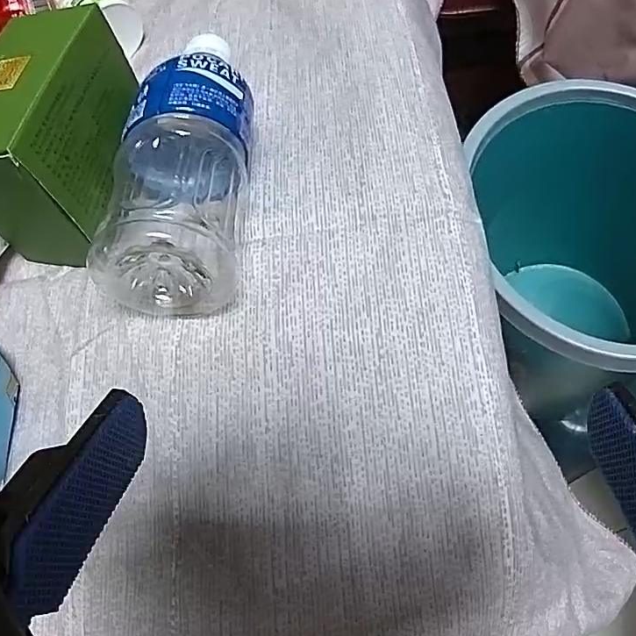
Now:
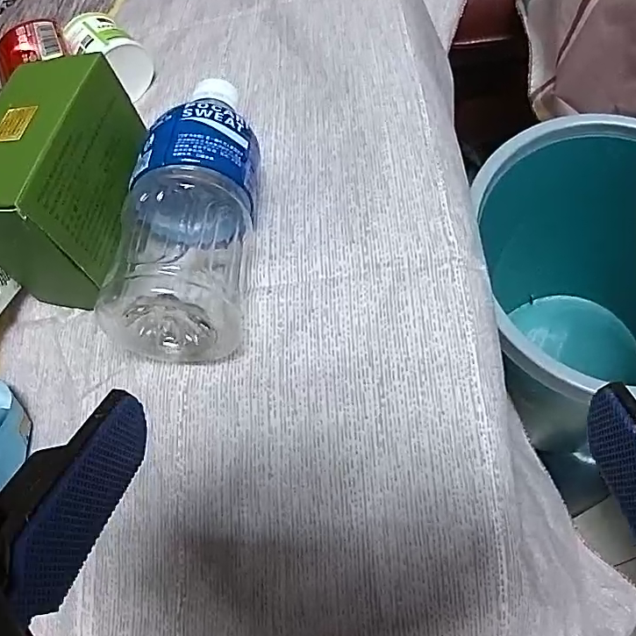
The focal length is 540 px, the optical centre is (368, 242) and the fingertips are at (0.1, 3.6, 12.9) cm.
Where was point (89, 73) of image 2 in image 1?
[84, 23]
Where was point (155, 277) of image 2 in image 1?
[150, 222]
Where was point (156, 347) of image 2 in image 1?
[148, 300]
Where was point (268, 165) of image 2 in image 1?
[261, 120]
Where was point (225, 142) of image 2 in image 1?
[221, 92]
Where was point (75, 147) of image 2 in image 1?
[68, 97]
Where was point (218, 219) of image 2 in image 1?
[212, 172]
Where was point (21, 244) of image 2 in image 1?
[9, 199]
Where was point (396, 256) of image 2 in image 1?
[392, 208]
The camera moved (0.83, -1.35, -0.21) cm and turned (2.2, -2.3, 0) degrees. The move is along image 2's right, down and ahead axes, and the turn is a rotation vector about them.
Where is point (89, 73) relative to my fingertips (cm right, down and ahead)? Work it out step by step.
Same point in image 1: (84, 23)
Lens distortion: too large to triangulate
Depth ≈ 22.0 cm
Right of the camera ≈ -13.0 cm
Down from the camera ≈ -7.9 cm
From the fingertips = (right, down, depth) − fingertips = (-13.0, -7.9, 22.0) − (0.1, 3.6, 12.9) = (-13.1, -11.5, 9.1) cm
Between the fingers? no
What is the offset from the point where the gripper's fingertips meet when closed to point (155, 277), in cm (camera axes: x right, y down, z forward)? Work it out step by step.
Same point in image 1: (150, 222)
Lens distortion: too large to triangulate
Depth ≈ 21.2 cm
Right of the camera ≈ -8.8 cm
Down from the camera ≈ 1.5 cm
From the fingertips = (right, down, depth) − fingertips = (-8.8, 1.5, 21.2) − (0.1, 3.6, 12.9) = (-8.9, -2.1, 8.3) cm
Between the fingers? no
